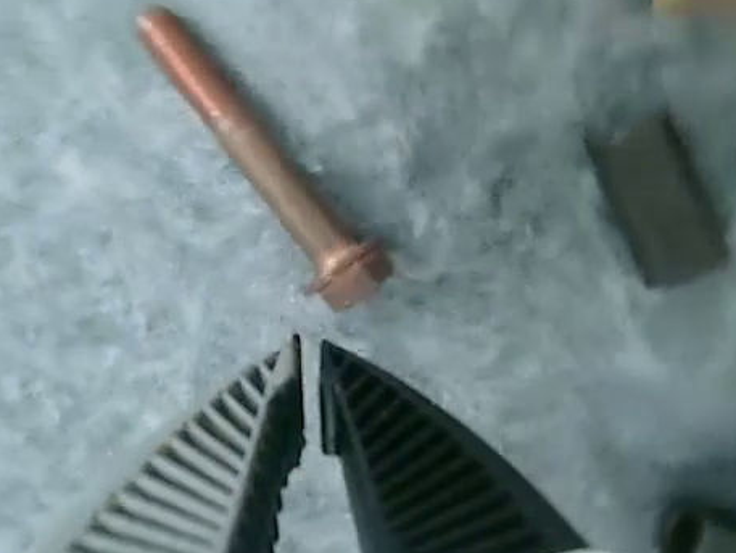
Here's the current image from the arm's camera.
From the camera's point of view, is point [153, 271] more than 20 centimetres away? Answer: No.
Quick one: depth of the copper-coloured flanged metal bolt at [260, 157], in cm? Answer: 15.0 centimetres.
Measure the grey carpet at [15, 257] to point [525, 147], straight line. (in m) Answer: 0.114 metres.
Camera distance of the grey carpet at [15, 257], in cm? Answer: 16.3 centimetres.
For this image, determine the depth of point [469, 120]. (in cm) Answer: 15.2 centimetres.
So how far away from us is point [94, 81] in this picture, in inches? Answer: 6.2 inches.
